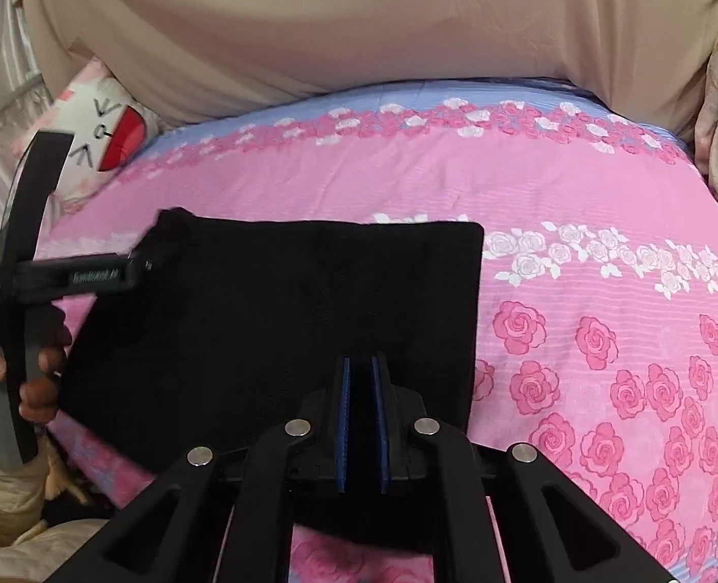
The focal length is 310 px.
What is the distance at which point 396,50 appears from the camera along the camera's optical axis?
38.8 centimetres

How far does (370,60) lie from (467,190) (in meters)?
0.326

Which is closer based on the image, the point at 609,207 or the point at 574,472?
the point at 574,472

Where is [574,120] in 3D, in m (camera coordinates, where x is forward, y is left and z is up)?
(0.354, -0.336, 0.266)

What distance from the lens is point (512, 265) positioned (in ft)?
0.721

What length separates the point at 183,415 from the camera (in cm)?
15.9

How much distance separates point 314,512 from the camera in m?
0.130

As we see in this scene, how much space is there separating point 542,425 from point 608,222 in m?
0.211

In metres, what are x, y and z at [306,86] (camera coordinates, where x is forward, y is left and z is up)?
(0.516, 0.103, 0.399)

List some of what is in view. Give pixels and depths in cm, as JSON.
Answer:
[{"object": "beige curtain", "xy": [358, 22], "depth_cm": 34.4}, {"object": "bed cover", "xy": [613, 353], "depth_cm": 15.9}]

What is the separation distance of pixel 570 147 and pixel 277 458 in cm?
44.9

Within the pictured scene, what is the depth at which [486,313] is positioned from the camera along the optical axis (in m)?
0.200

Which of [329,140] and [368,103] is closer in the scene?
[329,140]

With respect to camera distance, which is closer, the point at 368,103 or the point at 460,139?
the point at 460,139

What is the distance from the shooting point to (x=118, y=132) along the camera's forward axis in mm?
575

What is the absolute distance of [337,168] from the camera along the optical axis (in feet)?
1.172

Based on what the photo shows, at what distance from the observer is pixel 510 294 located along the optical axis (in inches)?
8.07

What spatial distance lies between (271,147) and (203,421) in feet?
1.381
